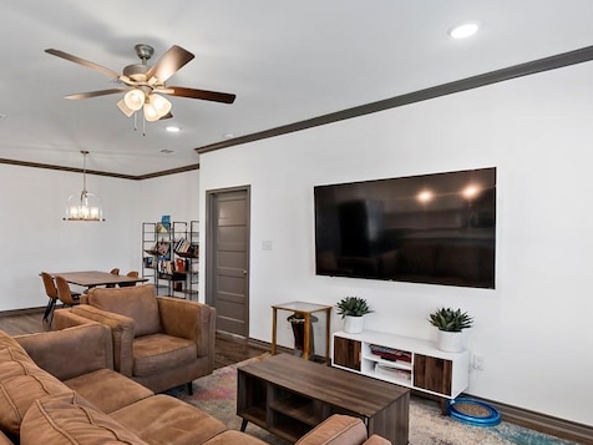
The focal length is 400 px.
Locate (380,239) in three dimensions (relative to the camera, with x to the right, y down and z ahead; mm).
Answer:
(771, 165, 3823)

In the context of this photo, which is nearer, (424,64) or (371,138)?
(424,64)

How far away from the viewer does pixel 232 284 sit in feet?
17.7

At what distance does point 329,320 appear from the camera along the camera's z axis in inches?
169

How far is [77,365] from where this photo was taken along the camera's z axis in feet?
8.16

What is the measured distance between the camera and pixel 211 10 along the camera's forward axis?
2285 mm

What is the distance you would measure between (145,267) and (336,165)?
5.18 metres

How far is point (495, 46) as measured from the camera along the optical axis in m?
2.90

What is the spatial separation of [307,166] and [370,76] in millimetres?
1398

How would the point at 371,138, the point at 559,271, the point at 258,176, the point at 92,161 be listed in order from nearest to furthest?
the point at 559,271
the point at 371,138
the point at 258,176
the point at 92,161

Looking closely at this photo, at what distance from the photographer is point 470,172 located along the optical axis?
335 cm

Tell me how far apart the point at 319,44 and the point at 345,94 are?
3.32 feet

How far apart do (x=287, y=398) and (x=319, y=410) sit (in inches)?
11.8

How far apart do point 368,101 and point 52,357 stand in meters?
3.38

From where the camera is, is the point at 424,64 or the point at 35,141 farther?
the point at 35,141

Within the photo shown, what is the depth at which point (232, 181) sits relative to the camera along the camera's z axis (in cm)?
531

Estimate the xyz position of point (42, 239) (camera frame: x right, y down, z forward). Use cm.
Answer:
(-454, 31, 670)

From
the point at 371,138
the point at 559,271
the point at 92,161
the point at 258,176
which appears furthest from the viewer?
the point at 92,161

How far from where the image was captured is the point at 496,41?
2.83 m

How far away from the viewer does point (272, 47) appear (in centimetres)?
278

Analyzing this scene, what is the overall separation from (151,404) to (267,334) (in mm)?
2820

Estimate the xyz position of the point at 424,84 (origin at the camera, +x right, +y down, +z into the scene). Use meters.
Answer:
(1.07, -1.18, 3.54)
